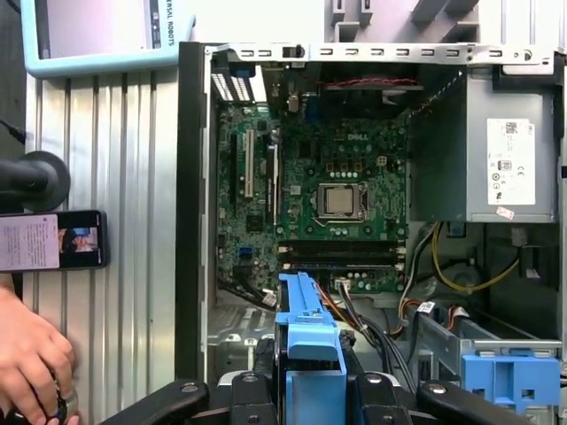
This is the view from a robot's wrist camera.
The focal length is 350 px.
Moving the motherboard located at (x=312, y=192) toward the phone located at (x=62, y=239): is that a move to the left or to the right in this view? left
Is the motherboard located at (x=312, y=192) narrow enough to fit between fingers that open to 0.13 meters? no
